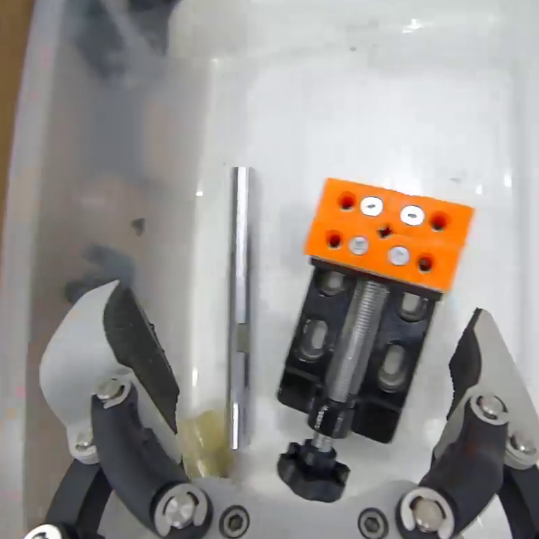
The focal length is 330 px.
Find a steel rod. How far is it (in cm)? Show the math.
Position in the image: (240, 310)
Endpoints: (237, 450), (242, 167)
Size in pixels = √((242 - 237)² + (450 - 167)²) = 283 px
True size ≈ 15.6 cm
Depth = focal length · true size / size in pixels = 330 · 15.6 / 283 = 18.2 cm
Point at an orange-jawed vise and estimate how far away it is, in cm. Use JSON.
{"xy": [385, 237], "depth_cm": 11.9}
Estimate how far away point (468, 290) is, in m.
0.157
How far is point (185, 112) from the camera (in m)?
0.187
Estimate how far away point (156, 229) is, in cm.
16.9
